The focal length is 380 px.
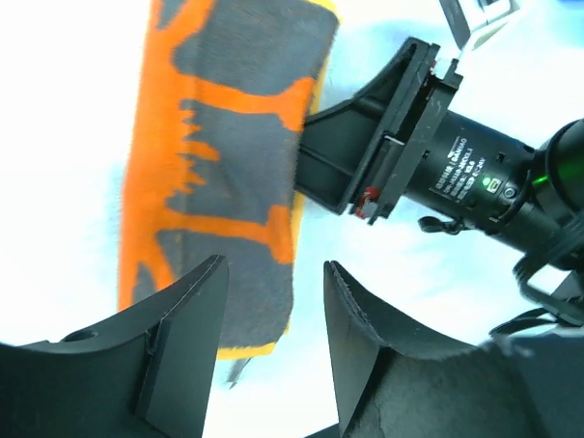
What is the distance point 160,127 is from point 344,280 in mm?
167

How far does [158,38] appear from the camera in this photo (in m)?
0.22

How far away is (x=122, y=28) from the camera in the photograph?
0.745 ft

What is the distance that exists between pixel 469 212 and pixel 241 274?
0.15m

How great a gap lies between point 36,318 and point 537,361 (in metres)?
0.28

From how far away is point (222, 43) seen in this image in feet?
0.77

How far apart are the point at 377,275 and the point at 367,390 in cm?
28.3

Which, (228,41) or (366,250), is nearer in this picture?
(228,41)

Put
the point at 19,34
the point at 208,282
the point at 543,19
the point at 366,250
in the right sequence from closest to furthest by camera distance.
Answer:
the point at 208,282, the point at 19,34, the point at 366,250, the point at 543,19

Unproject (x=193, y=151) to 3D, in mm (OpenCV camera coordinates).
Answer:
(-62, -42, 239)

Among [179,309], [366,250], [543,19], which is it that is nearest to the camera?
[179,309]

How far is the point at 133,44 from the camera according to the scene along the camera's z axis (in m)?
0.23

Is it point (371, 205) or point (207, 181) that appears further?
point (207, 181)

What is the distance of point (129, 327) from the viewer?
0.258ft

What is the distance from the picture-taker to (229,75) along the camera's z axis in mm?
238

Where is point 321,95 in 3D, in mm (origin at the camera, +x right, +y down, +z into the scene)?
(23, -94, 288)

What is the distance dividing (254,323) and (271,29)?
198 mm

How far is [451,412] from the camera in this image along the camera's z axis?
0.136 ft

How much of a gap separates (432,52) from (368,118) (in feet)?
0.15

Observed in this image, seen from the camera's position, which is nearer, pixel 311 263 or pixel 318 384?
pixel 311 263

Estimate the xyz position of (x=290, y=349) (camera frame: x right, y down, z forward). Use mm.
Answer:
(-2, 110, 318)

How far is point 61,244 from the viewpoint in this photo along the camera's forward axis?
0.763 feet

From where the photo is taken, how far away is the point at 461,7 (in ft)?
0.70
